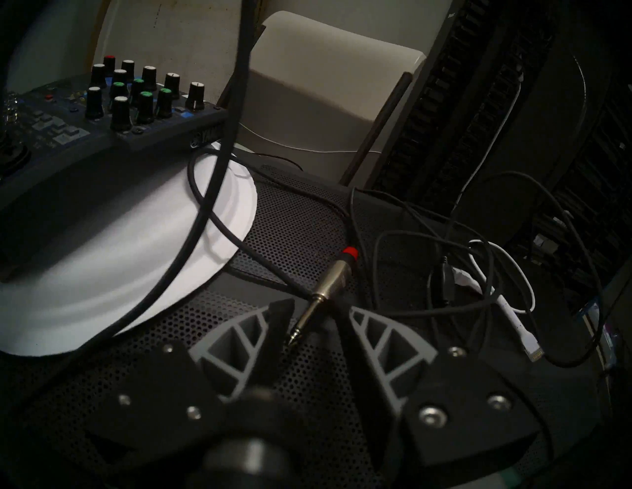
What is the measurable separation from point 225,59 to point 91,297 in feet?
2.869

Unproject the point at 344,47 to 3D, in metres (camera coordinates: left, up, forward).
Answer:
(-0.084, 0.501, 0.573)

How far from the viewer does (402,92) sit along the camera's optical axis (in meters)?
0.508

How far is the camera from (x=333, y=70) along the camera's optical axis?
60.0cm

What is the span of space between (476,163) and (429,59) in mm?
415

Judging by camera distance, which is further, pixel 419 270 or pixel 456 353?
pixel 419 270

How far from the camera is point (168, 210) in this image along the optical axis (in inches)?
5.28

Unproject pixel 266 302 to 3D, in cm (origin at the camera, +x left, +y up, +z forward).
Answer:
(2.5, -3.5, 12.8)

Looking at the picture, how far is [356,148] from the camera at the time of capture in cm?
101.1

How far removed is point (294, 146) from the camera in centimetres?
102.5

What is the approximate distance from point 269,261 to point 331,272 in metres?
0.037

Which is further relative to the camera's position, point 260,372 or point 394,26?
point 394,26

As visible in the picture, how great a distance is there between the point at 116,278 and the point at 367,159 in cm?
105.5

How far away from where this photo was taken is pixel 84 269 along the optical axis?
0.093 meters

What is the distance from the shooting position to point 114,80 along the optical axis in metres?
0.132

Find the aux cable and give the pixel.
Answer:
(332,273)

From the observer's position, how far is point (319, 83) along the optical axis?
63.1 centimetres

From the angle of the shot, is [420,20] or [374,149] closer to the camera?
[420,20]
